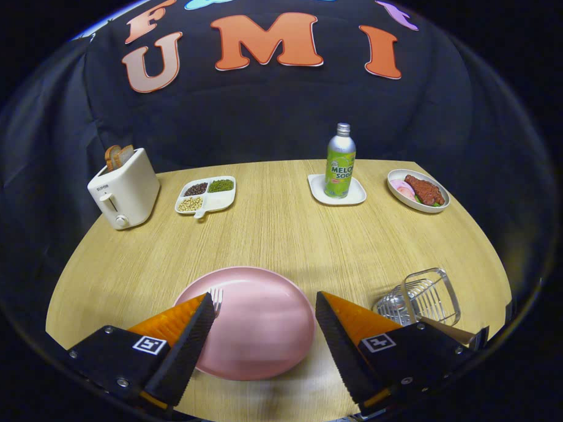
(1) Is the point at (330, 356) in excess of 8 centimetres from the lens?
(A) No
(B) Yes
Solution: B
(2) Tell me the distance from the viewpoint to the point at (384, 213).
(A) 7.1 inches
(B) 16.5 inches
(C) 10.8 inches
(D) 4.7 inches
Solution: B
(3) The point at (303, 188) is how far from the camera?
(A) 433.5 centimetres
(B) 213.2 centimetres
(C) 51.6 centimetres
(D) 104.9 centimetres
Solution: C
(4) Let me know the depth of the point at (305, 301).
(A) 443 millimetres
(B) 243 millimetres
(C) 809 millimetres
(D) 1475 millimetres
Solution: B
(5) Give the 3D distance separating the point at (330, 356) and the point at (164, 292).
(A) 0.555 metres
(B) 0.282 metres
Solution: B
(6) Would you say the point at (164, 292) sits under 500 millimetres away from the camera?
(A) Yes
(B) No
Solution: A
